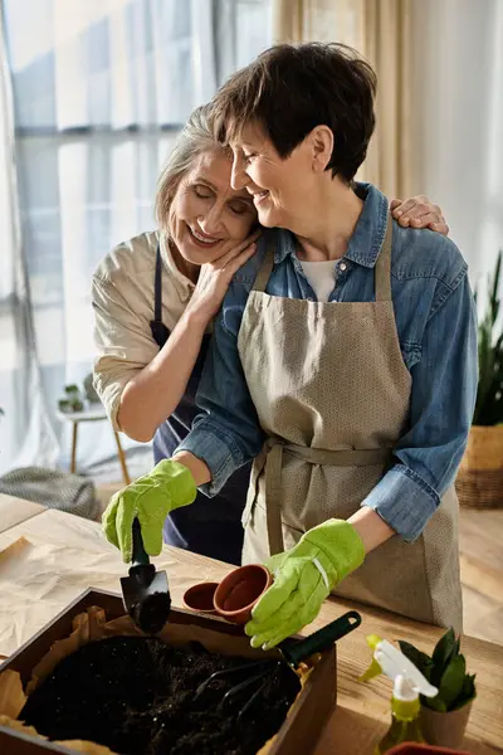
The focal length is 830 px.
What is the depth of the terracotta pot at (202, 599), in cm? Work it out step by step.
Edge pixels: (183, 597), (213, 597)
Physical span ≈ 4.8 cm
Apparent span = 213 - 183 = 30 px
Depth = focal length * physical span / apparent span = 830 * 4.8 / 30 = 132.8 cm
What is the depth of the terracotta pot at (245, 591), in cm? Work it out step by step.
Edge pixels: (258, 564), (225, 619)
Physical span ≈ 9.7 cm
Apparent span = sqrt((258 - 225)^2 + (619 - 564)^2) = 64 px
Depth = focal length * physical span / apparent span = 830 * 9.7 / 64 = 125.8 cm
